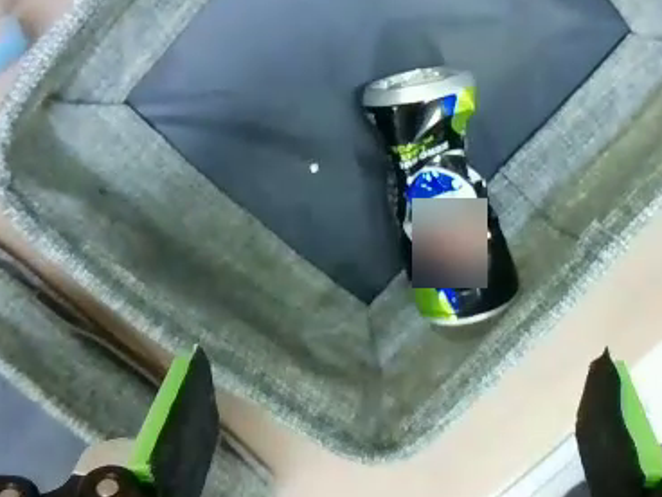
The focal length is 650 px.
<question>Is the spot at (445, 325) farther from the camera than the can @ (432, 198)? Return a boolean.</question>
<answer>True</answer>
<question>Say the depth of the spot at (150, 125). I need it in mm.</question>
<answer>Approximately 294 mm.</answer>
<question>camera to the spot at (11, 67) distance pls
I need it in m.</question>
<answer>Somewhere near 0.283 m.</answer>
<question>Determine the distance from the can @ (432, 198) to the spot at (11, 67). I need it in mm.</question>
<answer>roughly 210 mm</answer>
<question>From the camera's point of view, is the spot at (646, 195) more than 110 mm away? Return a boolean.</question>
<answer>True</answer>
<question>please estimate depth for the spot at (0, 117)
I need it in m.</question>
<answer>The spot at (0, 117) sits about 0.207 m away.</answer>
